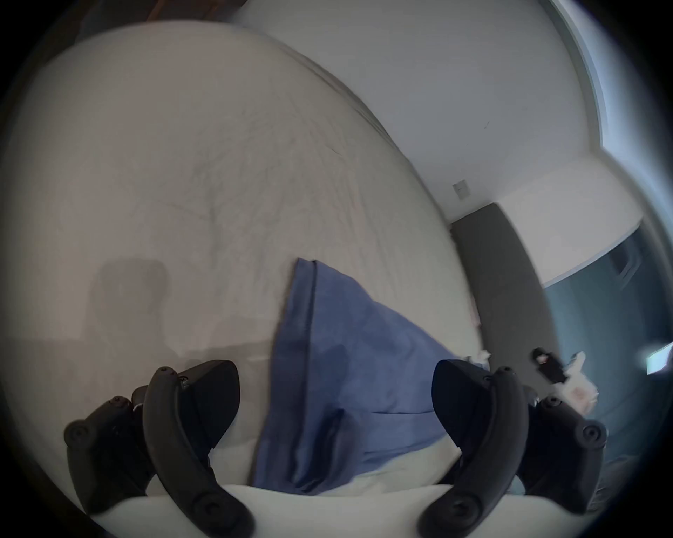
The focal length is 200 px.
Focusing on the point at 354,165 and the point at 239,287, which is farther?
the point at 354,165

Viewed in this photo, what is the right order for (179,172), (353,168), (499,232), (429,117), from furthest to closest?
(499,232)
(429,117)
(353,168)
(179,172)

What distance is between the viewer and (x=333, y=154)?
0.953ft

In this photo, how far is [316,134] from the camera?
28.1 centimetres

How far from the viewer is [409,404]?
0.18m

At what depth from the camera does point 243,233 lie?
129mm

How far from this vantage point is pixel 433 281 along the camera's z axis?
0.43m

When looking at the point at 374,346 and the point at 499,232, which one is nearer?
the point at 374,346

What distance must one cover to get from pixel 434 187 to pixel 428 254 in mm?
1134

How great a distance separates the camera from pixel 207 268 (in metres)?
0.10

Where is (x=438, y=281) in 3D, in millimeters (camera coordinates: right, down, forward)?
(266, 31, 477)

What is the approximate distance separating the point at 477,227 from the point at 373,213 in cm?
149.3

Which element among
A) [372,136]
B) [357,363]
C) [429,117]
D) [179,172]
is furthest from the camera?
[429,117]

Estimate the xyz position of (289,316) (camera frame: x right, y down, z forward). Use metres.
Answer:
(-0.033, 0.033, 0.133)

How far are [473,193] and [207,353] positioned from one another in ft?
5.93

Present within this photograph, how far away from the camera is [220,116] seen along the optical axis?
144 mm

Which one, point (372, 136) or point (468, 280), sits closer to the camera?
point (372, 136)

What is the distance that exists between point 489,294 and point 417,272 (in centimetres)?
109.9

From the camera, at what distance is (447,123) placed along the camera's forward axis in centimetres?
91.8

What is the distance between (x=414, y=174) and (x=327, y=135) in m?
0.96

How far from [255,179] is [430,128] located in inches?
52.83

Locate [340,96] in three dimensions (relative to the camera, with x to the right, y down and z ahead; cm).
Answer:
(1.6, -75.7, 65.6)

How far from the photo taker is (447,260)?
2.358 ft
